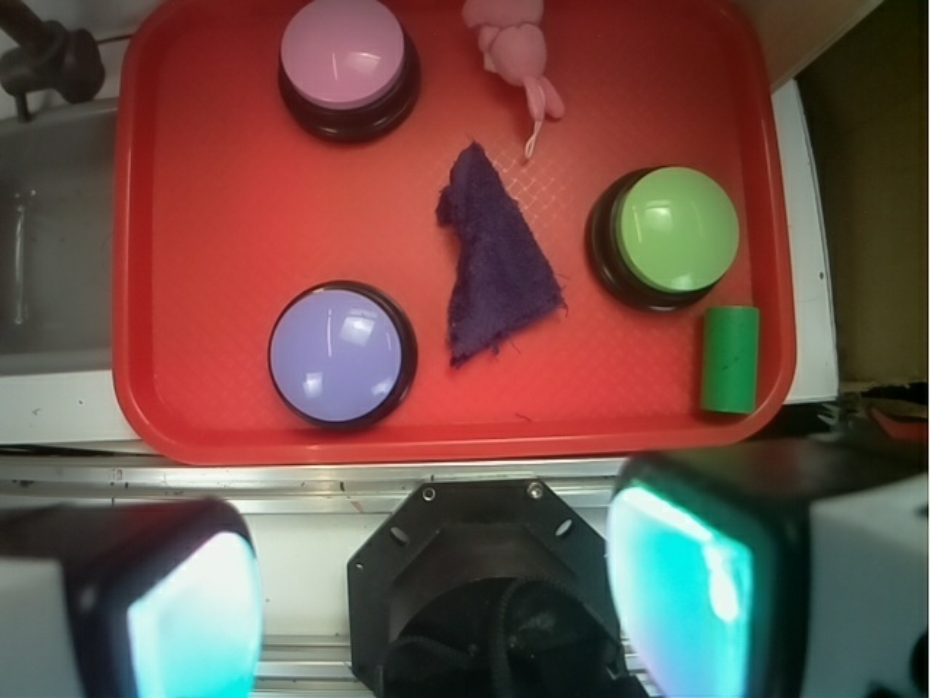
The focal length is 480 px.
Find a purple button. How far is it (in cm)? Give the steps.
Pixel: (342, 355)
Endpoints: (289, 303), (394, 408)
Span in the image = sqrt((394 - 289)^2 + (408 - 303)^2) = 148 px
Physical span ≈ 8.1 cm
Distance from the camera = focal length * physical span / span in the image = 480 * 8.1 / 148 = 26.3 cm
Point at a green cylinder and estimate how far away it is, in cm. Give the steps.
Pixel: (731, 361)
Endpoints: (729, 413), (732, 305)
Span in the image = sqrt((732 - 729)^2 + (413 - 305)^2) = 108 px
Physical span ≈ 6.3 cm
Distance from the camera = focal length * physical span / span in the image = 480 * 6.3 / 108 = 28.0 cm
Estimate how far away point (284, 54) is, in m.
0.264
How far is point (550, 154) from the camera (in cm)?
29.8
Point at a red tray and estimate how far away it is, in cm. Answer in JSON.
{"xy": [204, 218], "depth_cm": 29.0}
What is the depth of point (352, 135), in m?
0.289
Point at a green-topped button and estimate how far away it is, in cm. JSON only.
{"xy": [672, 234], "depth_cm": 26.5}
